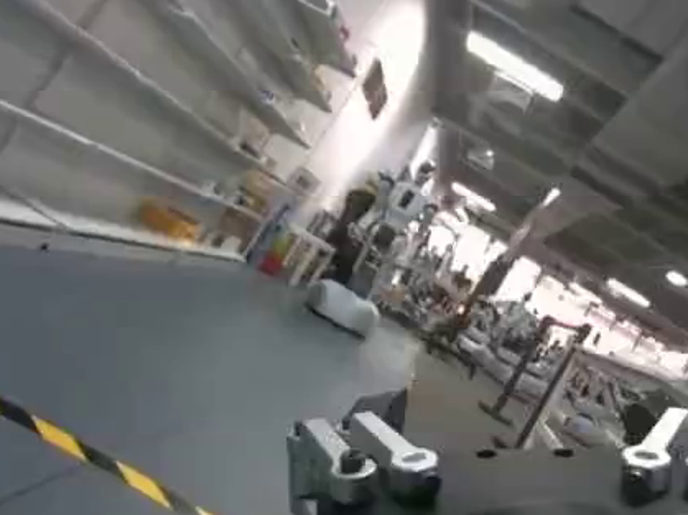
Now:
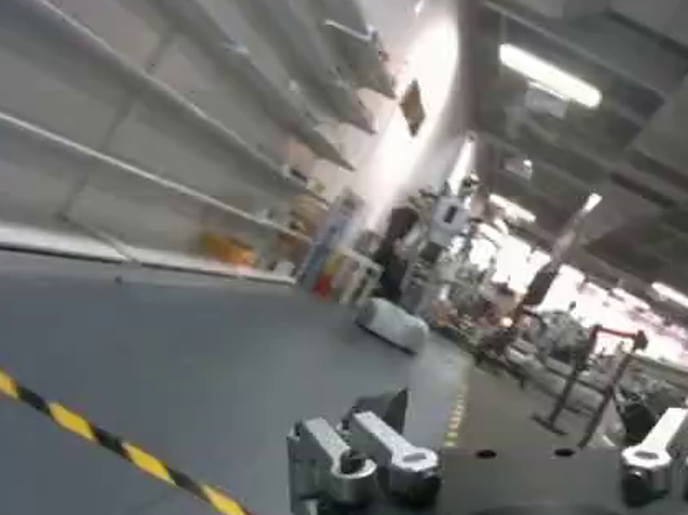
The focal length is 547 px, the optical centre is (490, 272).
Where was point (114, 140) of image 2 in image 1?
[42, 98]
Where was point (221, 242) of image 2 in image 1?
[163, 214]
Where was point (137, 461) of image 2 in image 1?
[46, 435]
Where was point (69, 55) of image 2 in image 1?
out of view
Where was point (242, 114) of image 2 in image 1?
[190, 81]
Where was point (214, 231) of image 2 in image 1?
[155, 202]
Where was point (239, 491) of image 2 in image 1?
[158, 470]
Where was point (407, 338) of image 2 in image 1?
[357, 322]
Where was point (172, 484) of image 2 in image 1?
[82, 459]
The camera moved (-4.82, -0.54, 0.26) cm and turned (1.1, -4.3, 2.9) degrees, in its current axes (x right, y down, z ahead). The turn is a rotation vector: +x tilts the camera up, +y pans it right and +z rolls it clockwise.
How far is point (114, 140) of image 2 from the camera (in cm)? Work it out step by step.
In image 1: (42, 98)
Lens distortion: small
Without the rotation = (42, 98) rotated by (-1.1, 4.3, -2.9) degrees = (102, 139)
Parallax in x = 102 - 114 = -12 px
Pixels from centre = 102 - 490 = -388 px
Depth = (focal length * move right - pixels from centre * move ahead) / parallax = (547 * (-4.82) - (-388) * 0.26) / (-12) = (-2636.54 - (-100.88)) / (-12) = -2535.66 / (-12) = 211.3 cm
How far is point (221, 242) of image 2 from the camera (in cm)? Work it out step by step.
In image 1: (163, 214)
Lens distortion: small
Without the rotation = (163, 214) rotated by (-1.1, 4.3, -2.9) degrees = (215, 242)
Parallax in x = 215 - 221 = -6 px, too small to triangulate
Depth ~ 312.9 cm
